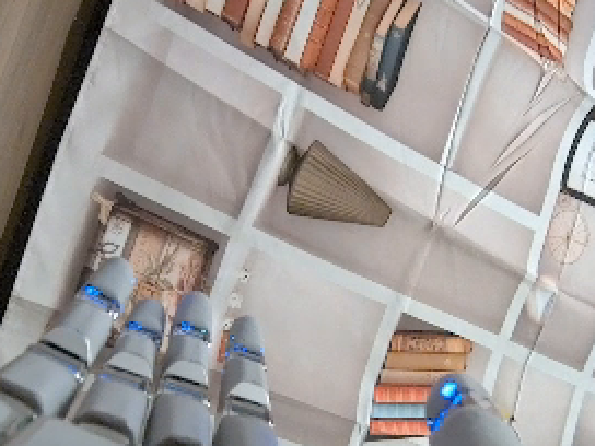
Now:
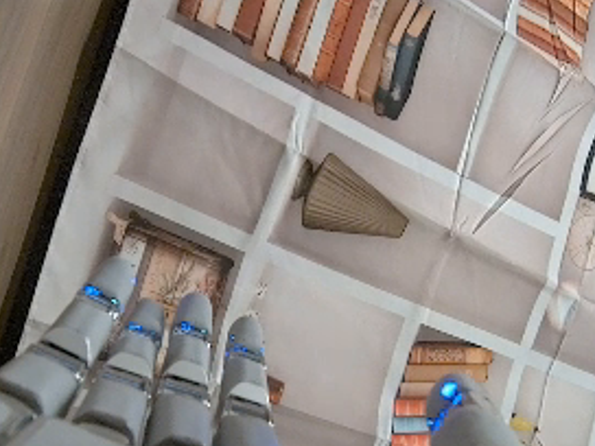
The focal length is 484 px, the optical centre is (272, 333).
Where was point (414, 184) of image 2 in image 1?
[398, 174]
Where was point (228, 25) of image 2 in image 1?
[217, 9]
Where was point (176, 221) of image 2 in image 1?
[162, 204]
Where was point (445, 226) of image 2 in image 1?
[427, 216]
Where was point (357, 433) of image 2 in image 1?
[337, 418]
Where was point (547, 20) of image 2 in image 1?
[532, 17]
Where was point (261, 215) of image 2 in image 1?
[246, 200]
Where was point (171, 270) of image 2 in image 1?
[156, 251]
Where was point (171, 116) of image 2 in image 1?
[158, 99]
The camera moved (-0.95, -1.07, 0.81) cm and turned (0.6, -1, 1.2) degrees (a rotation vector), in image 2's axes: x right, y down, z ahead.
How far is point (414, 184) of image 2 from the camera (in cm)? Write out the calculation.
Match in image 1: (398, 174)
Lens distortion: small, but non-square pixels can throw off triangulation
Depth by eye ≈ 54.1 cm
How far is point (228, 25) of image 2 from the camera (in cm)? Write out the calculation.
Match in image 1: (217, 9)
Lens distortion: small, but non-square pixels can throw off triangulation
Depth by eye ≈ 47.9 cm
